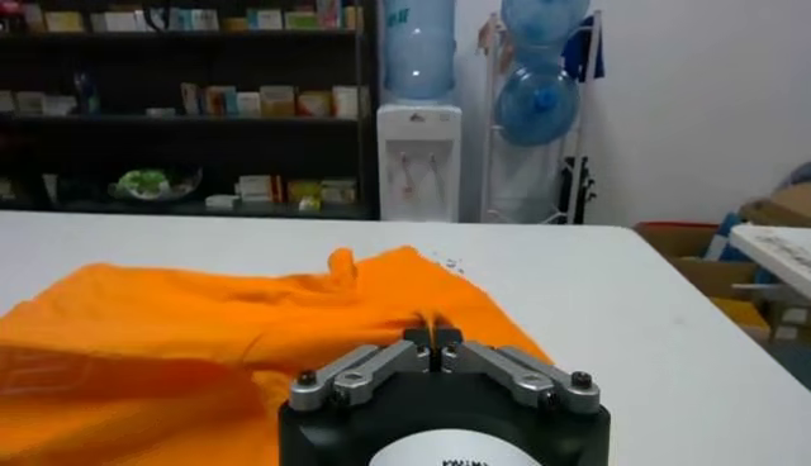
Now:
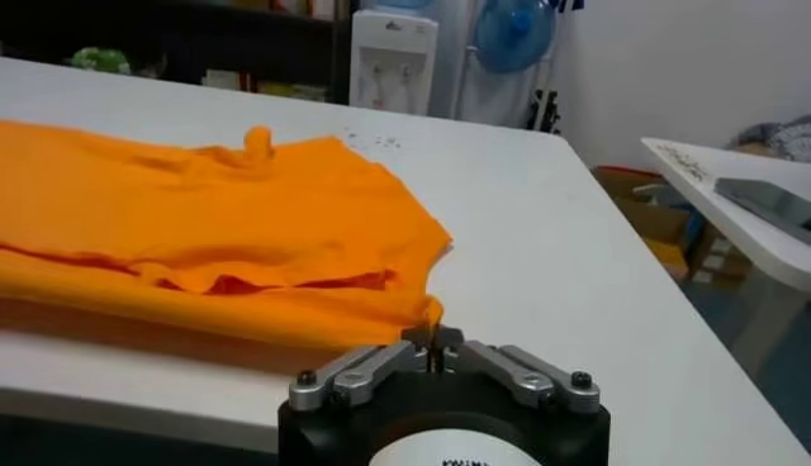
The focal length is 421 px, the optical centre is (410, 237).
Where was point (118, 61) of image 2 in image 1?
[158, 180]
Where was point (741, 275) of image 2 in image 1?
out of view
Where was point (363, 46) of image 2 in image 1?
[388, 139]
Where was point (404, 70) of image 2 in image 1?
[432, 157]
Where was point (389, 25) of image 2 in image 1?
[413, 118]
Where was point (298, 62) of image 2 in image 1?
[325, 159]
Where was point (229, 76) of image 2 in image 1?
[260, 180]
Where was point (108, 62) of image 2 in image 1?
[149, 183]
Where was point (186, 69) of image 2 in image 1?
[218, 177]
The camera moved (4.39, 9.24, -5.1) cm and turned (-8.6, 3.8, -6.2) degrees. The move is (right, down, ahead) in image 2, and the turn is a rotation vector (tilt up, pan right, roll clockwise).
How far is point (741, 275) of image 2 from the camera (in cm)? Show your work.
Same point in image 1: out of view, so can't triangulate
Depth by eye ≈ 171.6 cm
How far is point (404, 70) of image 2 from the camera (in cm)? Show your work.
Same point in image 1: (432, 157)
Lens distortion: small
Corrected for the turn = (432, 157) rotated by (8.6, -3.8, 6.2) degrees = (417, 91)
Shift in y = 91 − 70 = 21 px
Pixels from centre = 91 − 237 = -146 px
Depth = (focal length × move down − pixels from centre × move ahead) / shift = (421 × 9.24 − (-146) × (-5.1)) / 21 = (3890.04 − 744.6) / 21 = 3145.44 / 21 = 149.8 cm
